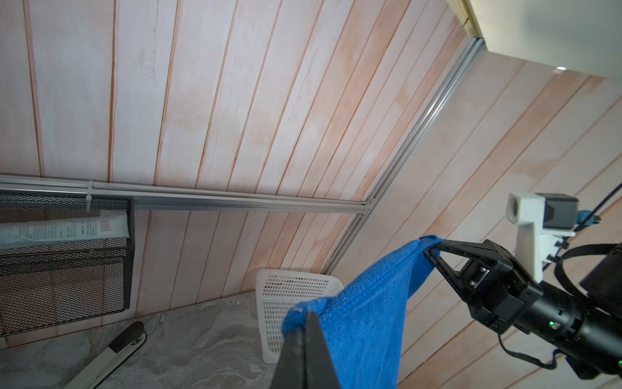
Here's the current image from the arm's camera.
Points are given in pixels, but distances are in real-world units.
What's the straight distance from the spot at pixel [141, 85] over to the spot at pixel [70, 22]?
The segment joining the spot at pixel [141, 85] and the spot at pixel [70, 22] has a length of 3.4 inches.
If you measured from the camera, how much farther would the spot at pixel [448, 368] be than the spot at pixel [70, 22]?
Relative to the camera, the spot at pixel [448, 368] is deeper than the spot at pixel [70, 22] by 16.1 inches.
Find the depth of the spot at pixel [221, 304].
Relative to the camera, the spot at pixel [221, 304] sits at a depth of 27.1 inches.
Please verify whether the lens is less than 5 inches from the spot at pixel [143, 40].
no
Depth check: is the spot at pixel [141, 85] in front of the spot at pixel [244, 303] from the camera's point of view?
yes
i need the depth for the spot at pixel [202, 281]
The spot at pixel [202, 281] is at a depth of 25.0 inches.
